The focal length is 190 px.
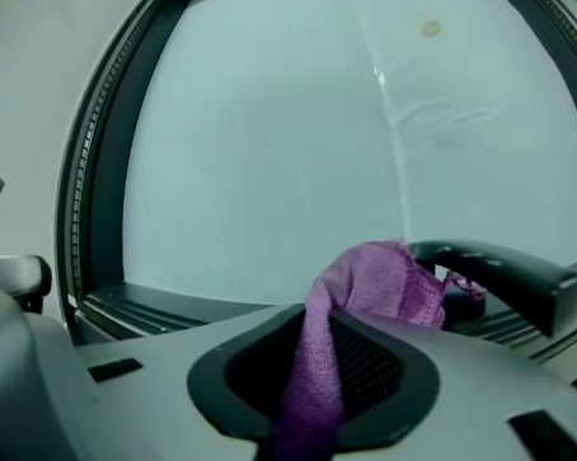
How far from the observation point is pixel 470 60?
12.5 cm

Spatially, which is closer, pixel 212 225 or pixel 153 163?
pixel 212 225

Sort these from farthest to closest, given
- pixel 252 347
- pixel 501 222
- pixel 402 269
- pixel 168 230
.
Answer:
pixel 168 230 > pixel 501 222 > pixel 402 269 > pixel 252 347

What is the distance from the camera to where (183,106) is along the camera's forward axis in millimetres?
246

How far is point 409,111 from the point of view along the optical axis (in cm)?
15.7

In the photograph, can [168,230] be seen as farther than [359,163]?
Yes

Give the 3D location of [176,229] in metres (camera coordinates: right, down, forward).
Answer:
(-0.146, 0.000, 0.240)

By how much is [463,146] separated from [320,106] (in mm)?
166

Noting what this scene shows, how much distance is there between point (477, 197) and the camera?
138 millimetres

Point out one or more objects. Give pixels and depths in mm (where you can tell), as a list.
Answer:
- cloth [366, 285]: 101 mm
- black window handle [500, 272]

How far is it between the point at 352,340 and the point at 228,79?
32.2cm

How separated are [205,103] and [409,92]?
0.267 meters

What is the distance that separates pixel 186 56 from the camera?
10.04 inches

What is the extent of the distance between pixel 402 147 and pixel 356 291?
15.3 cm

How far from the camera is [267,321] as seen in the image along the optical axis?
9.3 centimetres

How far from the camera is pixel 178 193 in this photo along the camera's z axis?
240 mm

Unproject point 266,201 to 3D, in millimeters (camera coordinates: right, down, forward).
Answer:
(-24, -31, 203)

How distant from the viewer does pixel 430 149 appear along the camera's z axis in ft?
0.500
